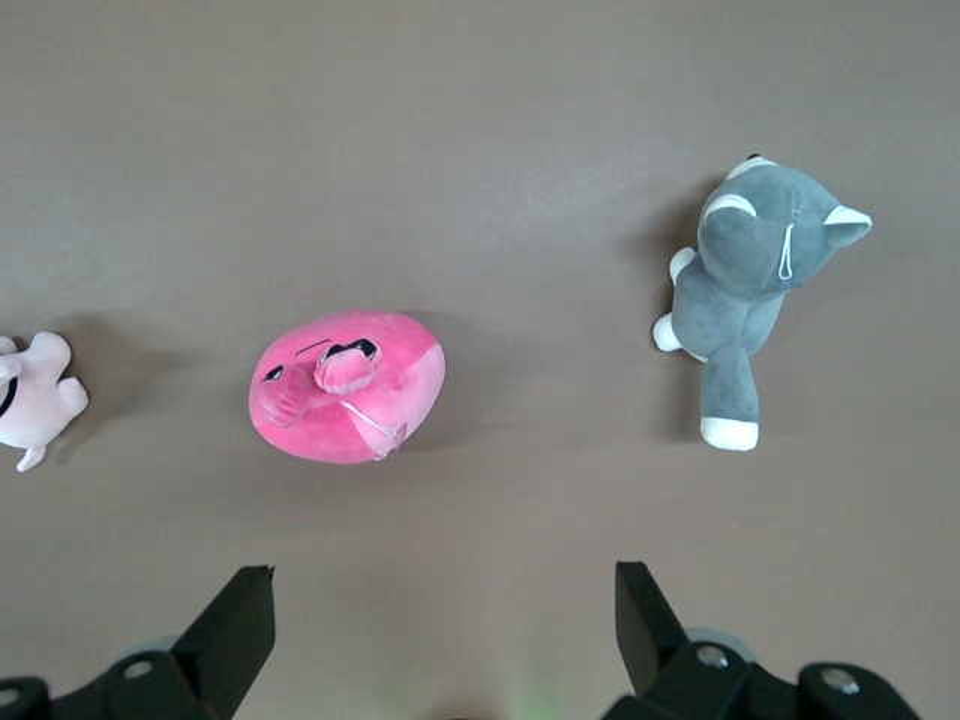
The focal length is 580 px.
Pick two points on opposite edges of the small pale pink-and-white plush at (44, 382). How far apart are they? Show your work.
Actual span ≈ 13.7 cm
Opposite edges: (44, 332), (44, 456)
Span in the image = 456 - 332 = 124 px
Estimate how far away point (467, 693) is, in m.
0.702
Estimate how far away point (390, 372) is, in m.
0.507
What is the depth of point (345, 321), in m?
0.533
